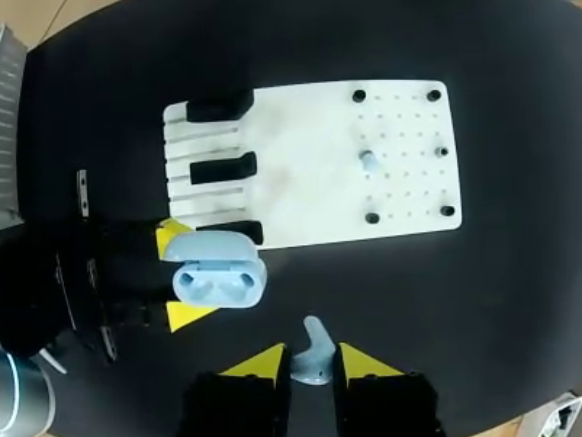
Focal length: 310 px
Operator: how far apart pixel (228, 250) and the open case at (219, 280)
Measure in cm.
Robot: Just about 2 centimetres.
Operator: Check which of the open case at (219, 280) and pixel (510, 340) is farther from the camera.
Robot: It would be pixel (510, 340).
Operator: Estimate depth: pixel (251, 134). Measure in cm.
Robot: The depth is 29 centimetres.
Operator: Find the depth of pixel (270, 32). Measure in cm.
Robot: It's about 29 centimetres away.
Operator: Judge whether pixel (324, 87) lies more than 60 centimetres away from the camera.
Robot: no
